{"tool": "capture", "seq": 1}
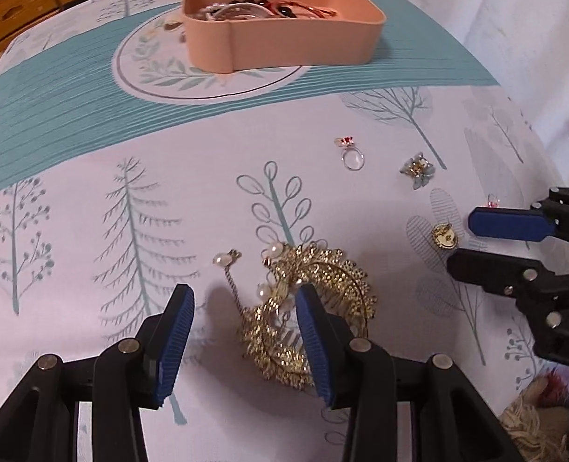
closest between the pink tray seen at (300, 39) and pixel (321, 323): pixel (321, 323)
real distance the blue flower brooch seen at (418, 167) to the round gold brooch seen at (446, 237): 5 centimeters
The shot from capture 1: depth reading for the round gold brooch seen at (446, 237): 16 centimeters
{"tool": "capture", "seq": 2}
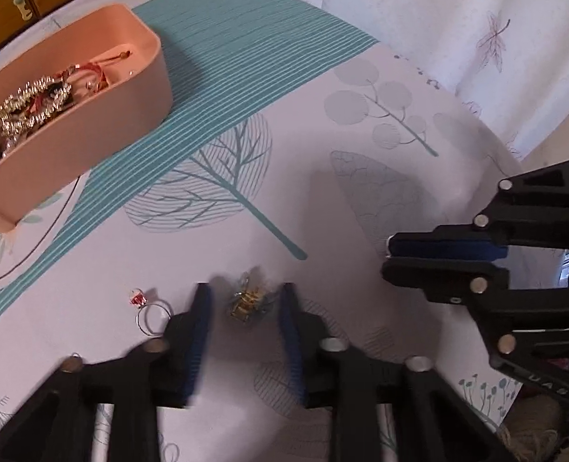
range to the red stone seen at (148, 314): 12 centimeters
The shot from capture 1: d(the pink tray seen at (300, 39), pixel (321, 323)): 20 centimeters
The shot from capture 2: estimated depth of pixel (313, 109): 18 centimeters
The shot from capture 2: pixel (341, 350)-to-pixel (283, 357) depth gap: 5 centimeters
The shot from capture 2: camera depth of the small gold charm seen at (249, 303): 13 centimeters
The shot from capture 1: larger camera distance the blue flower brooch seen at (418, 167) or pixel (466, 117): pixel (466, 117)
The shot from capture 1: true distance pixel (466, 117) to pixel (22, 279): 39 centimeters
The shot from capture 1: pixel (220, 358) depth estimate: 13 centimeters
